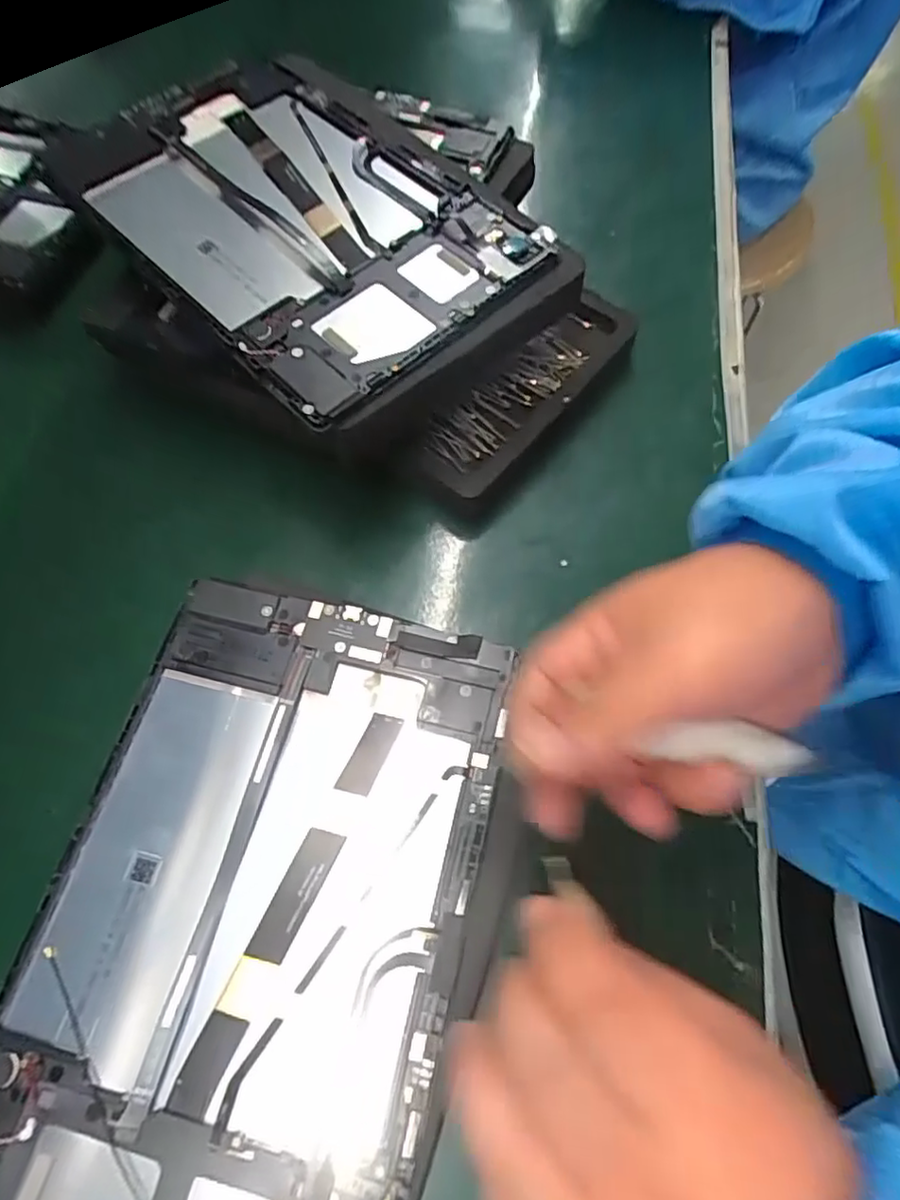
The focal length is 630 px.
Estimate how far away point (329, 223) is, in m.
0.305
